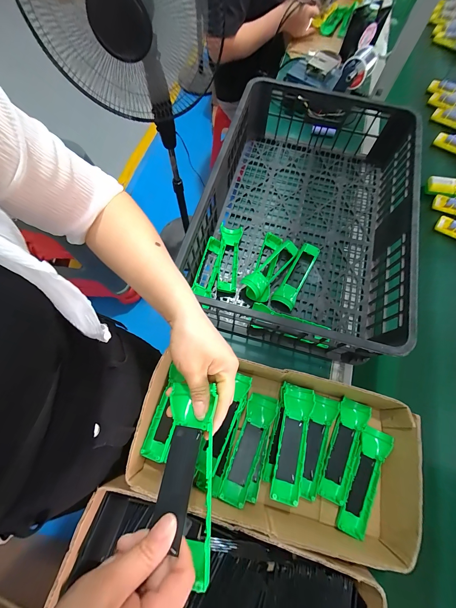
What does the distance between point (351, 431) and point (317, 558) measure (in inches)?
7.27

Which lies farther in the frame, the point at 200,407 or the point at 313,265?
the point at 313,265

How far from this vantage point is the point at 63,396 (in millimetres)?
273

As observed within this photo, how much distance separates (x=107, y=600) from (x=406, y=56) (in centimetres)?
105.5

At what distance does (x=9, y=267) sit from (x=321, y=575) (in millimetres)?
550

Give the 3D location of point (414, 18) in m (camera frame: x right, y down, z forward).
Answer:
(0.398, -0.609, 0.525)

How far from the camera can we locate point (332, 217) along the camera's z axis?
60.8cm

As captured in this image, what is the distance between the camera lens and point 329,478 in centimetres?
42.1

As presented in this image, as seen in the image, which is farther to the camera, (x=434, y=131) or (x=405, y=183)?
(x=434, y=131)

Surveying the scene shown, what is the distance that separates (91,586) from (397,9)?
162.8cm

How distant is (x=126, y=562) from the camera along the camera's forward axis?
181 mm

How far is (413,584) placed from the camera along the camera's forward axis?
5.135 ft

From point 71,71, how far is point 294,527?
1055 mm

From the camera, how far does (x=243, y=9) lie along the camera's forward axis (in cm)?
87.9

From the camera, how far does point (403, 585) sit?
1601 mm

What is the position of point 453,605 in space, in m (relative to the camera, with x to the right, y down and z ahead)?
(1.284, 1.720, 1.406)

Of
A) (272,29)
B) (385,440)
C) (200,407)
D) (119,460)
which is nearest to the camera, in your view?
(200,407)

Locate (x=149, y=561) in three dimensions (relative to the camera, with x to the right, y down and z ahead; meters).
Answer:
(-0.059, 0.192, 0.184)

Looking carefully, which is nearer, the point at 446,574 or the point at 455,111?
the point at 455,111

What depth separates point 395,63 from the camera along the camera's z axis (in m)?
0.62

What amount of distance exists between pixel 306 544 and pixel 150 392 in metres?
0.31

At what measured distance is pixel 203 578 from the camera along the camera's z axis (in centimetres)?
20.3

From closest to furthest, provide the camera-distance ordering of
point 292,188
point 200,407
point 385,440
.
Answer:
1. point 200,407
2. point 385,440
3. point 292,188
